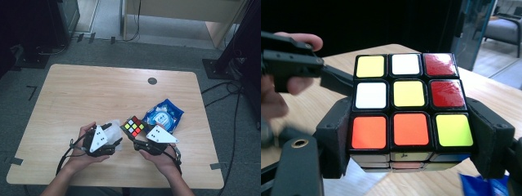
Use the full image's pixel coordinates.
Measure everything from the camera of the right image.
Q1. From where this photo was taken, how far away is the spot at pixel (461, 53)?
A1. The spot at pixel (461, 53) sits about 172.2 centimetres away.

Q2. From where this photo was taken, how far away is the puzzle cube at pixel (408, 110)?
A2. The puzzle cube at pixel (408, 110) sits about 8.7 centimetres away.

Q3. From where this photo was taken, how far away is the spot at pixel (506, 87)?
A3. The spot at pixel (506, 87) sits about 43.1 centimetres away.

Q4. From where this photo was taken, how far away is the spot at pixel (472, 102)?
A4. The spot at pixel (472, 102) sits about 9.2 centimetres away.

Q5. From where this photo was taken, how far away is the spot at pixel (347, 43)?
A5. The spot at pixel (347, 43) sits about 120.7 centimetres away.

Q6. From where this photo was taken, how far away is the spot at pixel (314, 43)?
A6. The spot at pixel (314, 43) sits about 17.8 centimetres away.

